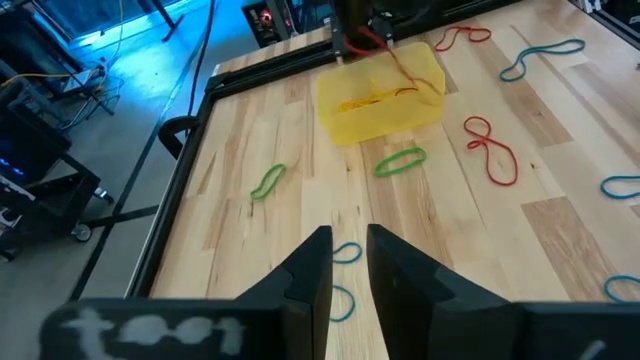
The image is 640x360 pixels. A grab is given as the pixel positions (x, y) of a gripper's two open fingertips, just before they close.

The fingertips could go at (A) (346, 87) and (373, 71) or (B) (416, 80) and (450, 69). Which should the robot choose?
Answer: B

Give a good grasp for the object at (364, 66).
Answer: [[420, 86], [453, 75]]

